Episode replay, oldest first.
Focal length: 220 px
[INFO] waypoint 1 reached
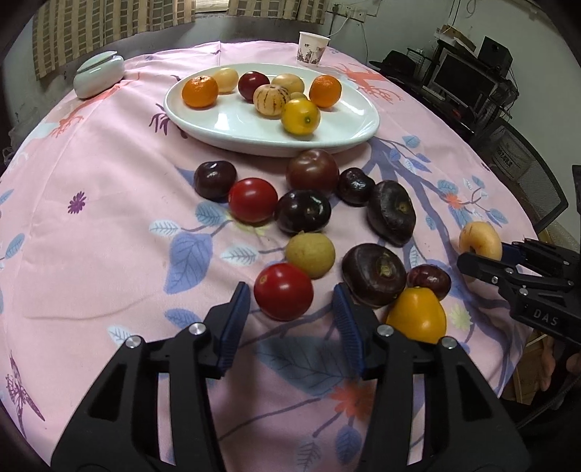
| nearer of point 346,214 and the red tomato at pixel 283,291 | red tomato at pixel 283,291 |
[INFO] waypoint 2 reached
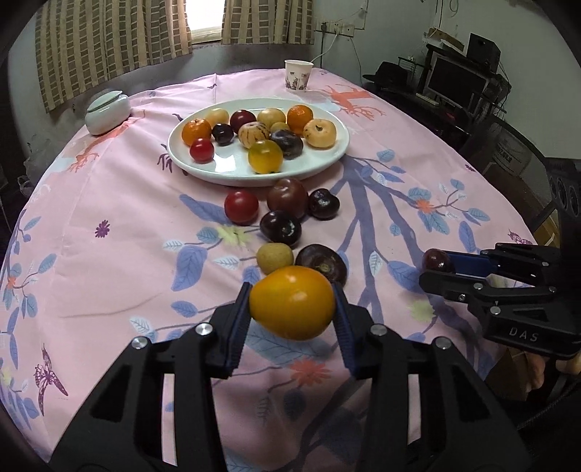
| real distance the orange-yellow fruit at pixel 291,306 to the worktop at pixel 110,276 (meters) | 0.189 |
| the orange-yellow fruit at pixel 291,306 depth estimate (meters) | 0.094 |
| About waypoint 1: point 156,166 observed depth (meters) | 0.168 |
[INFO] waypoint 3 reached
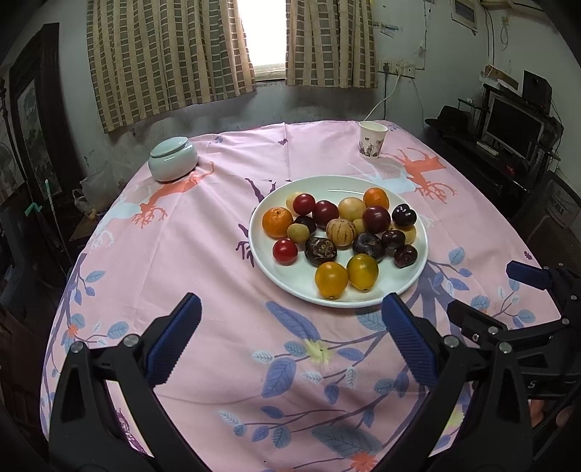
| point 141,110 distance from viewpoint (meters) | 0.867 |
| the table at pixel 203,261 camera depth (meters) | 0.307 |
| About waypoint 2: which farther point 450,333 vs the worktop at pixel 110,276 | worktop at pixel 110,276 |
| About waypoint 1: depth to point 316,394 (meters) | 0.094 |
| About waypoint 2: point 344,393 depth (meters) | 0.103 |
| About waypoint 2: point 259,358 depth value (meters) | 0.135 |
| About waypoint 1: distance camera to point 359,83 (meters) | 0.372 |
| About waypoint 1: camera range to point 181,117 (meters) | 0.193 |
